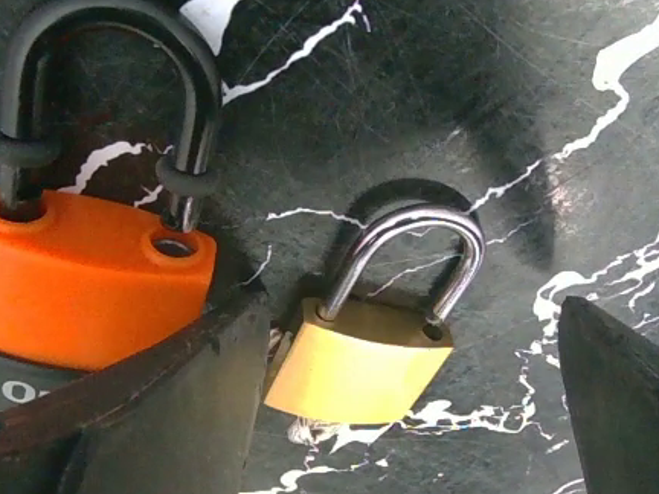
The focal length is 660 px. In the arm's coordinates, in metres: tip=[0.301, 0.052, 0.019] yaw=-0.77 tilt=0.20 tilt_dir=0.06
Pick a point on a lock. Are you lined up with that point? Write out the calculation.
Lock: pixel (362, 360)
Going straight down, the gripper lands at: (409, 308)
Offset right in the picture ≈ -0.011 m
Offset up in the picture ≈ -0.005 m
Picture right, in the arm's axes = (cos(yaw), sin(yaw)) = (cos(-0.77), sin(-0.77)) = (0.718, -0.696)
Picture up, in the arm's axes = (-sin(yaw), cos(yaw)) = (0.696, 0.718)
Move = offset right * picture right + offset up * picture up = -0.011 * (0.718, -0.696) + (-0.005) * (0.696, 0.718) = (-0.011, 0.004) m
New position = tip + move = (0.301, 0.052) + (-0.011, 0.004) = (0.290, 0.056) m
Distance to move = sqrt((-0.011)^2 + 0.004^2) = 0.012 m
Lined up (within 0.02 m)? 0.012 < 0.02, so yes
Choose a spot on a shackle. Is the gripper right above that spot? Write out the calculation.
Shackle: pixel (101, 6)
Going straight down, the gripper lands at: (409, 308)
Offset right in the picture ≈ -0.046 m
Offset up in the picture ≈ 0.073 m
Picture right, in the arm's axes = (cos(yaw), sin(yaw)) = (cos(-0.77), sin(-0.77)) = (0.718, -0.696)
Picture up, in the arm's axes = (-sin(yaw), cos(yaw)) = (0.696, 0.718)
Move = offset right * picture right + offset up * picture up = -0.046 * (0.718, -0.696) + 0.073 * (0.696, 0.718) = (0.018, 0.084) m
New position = tip + move = (0.301, 0.052) + (0.018, 0.084) = (0.319, 0.136) m
Distance to move = sqrt(0.018^2 + 0.084^2) = 0.086 m
Lined up (within 0.02 m)? 0.086 >= 0.02, so no
